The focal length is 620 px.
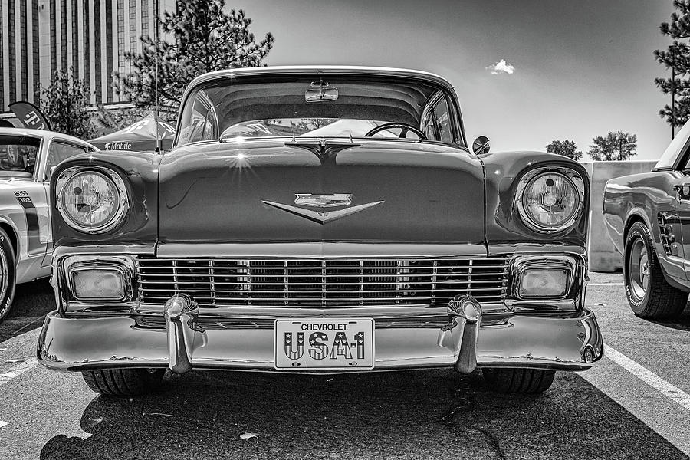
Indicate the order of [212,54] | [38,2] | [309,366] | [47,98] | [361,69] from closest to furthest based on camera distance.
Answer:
[309,366]
[361,69]
[212,54]
[47,98]
[38,2]

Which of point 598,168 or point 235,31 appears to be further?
point 235,31

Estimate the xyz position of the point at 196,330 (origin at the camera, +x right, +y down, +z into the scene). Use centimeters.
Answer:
(-51, 34, 214)

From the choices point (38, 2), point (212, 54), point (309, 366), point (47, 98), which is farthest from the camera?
point (38, 2)

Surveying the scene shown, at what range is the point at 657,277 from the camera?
173 inches

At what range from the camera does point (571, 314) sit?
2311 millimetres

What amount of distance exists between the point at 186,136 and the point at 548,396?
2.17 m

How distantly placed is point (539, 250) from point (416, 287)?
473mm

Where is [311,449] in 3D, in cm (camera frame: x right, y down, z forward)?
(-12, 79, 225)

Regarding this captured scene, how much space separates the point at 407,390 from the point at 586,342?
946mm

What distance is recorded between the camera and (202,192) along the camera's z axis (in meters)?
2.27

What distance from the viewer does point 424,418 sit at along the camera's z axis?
2557mm

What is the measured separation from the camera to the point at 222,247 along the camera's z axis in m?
2.19

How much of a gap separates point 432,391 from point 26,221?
3305 millimetres

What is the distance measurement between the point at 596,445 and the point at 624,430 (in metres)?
0.23

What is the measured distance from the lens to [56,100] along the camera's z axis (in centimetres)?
2969

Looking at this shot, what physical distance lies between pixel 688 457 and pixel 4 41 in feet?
200

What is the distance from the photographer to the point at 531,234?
7.57 ft

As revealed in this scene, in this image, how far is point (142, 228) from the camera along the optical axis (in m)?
2.25

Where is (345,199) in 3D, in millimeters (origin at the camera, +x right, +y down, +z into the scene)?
(1, -110, 2248)

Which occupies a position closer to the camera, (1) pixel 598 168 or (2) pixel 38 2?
(1) pixel 598 168

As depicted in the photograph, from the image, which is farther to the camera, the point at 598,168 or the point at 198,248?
the point at 598,168

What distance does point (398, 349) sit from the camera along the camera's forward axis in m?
2.13
